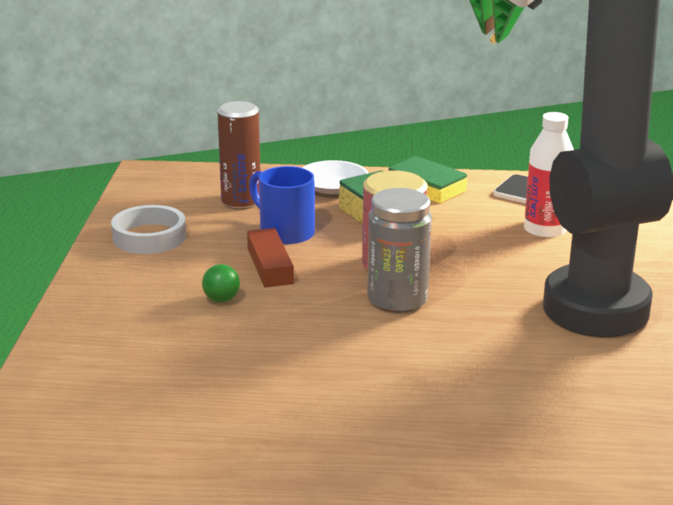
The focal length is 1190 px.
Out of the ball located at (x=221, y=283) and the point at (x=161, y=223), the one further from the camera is the point at (x=161, y=223).
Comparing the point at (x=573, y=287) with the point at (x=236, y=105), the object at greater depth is the point at (x=236, y=105).
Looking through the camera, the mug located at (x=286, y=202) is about 145 cm away.
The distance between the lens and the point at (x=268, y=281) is 137 cm.
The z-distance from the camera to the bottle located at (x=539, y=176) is 146 cm.
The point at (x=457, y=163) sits 397 cm from the camera.
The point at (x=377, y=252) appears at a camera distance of 129 cm.
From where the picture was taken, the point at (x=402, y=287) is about 130 cm away.
